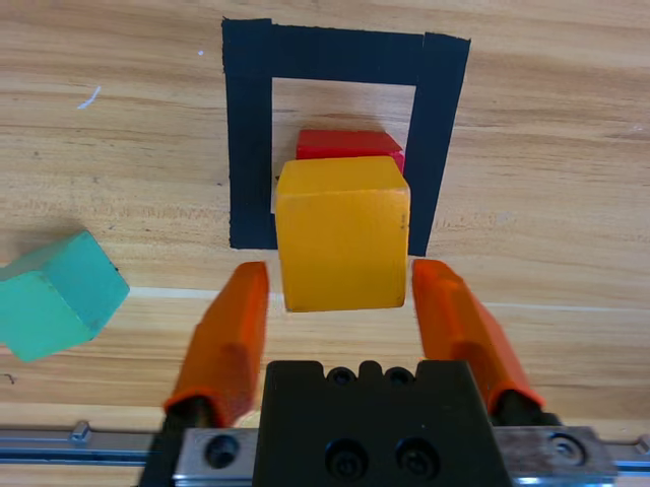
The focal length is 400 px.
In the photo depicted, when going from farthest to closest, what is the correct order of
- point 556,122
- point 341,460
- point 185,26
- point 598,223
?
point 598,223 → point 556,122 → point 185,26 → point 341,460

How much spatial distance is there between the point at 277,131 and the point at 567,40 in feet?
0.423

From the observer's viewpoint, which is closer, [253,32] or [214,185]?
[253,32]

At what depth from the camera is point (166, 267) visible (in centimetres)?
21.0

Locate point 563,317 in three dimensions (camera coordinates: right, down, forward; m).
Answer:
(0.140, 0.038, 0.231)

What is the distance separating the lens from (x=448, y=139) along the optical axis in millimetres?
183

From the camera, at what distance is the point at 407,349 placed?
0.239 meters

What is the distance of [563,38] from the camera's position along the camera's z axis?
0.165 metres

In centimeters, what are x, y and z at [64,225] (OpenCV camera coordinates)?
(-13.1, -1.3, 19.8)

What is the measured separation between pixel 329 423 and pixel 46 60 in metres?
0.186

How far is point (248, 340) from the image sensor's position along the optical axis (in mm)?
105

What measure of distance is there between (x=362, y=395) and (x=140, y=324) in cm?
18.8

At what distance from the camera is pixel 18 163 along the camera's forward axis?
183mm

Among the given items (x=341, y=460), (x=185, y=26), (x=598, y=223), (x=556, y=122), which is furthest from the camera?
(x=598, y=223)

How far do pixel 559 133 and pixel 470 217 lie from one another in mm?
54

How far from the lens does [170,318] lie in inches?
8.84

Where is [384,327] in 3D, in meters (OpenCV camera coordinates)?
(0.035, 0.044, 0.231)

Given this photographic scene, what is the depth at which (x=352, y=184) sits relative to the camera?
112 mm

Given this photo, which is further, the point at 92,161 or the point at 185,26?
the point at 92,161

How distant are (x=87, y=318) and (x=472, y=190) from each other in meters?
0.191

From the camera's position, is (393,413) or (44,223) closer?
(393,413)

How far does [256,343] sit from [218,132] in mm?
108

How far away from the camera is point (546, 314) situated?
23.0 cm
